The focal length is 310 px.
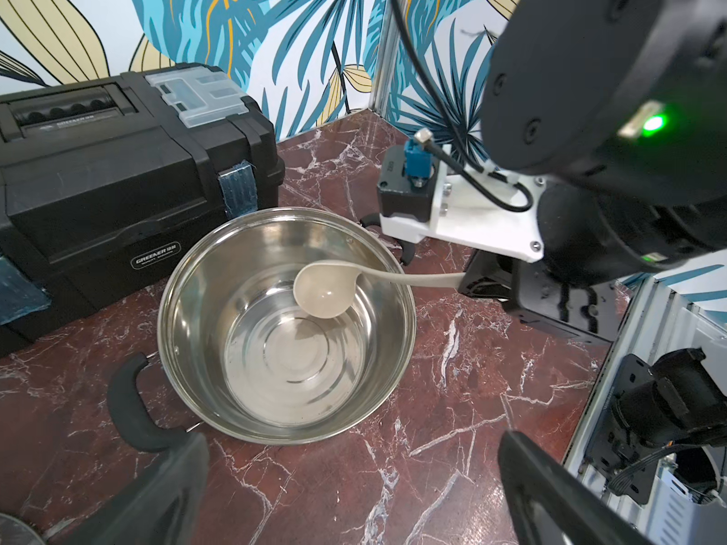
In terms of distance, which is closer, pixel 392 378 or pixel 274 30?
pixel 392 378

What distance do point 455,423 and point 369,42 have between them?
0.781 metres

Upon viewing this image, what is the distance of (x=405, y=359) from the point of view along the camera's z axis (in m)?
0.299

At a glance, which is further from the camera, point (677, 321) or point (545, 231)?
point (677, 321)

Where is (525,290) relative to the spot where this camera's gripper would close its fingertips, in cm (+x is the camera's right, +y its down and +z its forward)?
(8.8, -4.1, 6.9)

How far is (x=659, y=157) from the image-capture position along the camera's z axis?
3.04 inches

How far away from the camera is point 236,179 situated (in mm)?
392

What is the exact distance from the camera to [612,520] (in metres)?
0.064

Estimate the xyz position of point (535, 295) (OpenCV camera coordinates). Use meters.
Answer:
(0.091, 0.011, 0.165)

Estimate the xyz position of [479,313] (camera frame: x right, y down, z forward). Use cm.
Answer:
(18.6, 6.2, 50.1)

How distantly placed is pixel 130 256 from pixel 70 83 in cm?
21.3

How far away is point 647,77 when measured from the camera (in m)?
0.065

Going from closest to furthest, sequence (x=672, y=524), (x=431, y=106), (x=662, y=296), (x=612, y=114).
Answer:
1. (x=612, y=114)
2. (x=672, y=524)
3. (x=662, y=296)
4. (x=431, y=106)

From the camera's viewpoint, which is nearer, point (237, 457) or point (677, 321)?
point (237, 457)

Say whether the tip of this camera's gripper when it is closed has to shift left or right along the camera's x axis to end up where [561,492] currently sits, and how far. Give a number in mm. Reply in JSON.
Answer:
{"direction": "right", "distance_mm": 49}

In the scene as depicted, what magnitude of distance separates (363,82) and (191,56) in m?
0.443

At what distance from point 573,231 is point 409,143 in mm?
89

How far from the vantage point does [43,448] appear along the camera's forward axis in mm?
304

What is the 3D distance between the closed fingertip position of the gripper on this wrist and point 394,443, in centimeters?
31.2

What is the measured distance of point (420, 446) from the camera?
0.373 metres

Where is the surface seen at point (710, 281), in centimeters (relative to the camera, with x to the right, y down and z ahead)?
(62.5, 1.5, 57.5)

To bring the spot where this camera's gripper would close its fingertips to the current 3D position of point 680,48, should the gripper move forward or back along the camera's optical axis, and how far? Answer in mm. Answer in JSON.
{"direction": "back", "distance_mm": 33}

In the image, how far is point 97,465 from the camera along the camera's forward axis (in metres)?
0.305

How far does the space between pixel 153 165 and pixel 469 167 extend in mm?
333

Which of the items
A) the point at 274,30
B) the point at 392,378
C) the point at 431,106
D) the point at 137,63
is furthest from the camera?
the point at 431,106

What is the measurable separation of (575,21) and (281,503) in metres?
0.398

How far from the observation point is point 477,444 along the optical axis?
0.387 m
